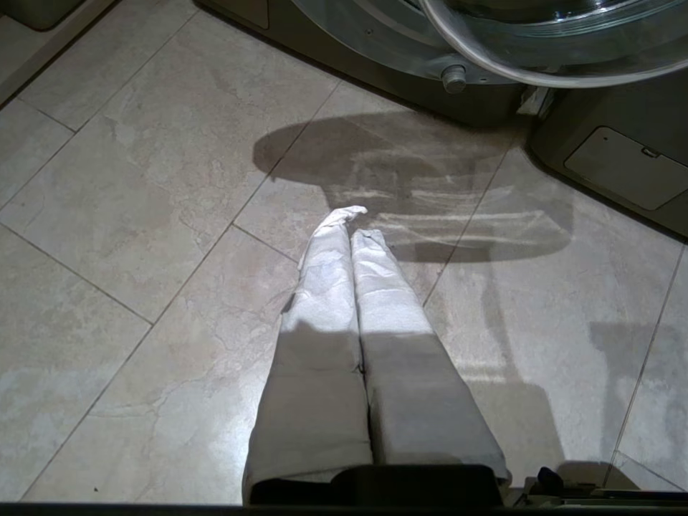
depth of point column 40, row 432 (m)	0.617
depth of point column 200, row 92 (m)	0.861
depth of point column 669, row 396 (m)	0.739
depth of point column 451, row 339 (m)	0.736
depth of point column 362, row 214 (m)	0.799
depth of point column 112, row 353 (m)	0.668
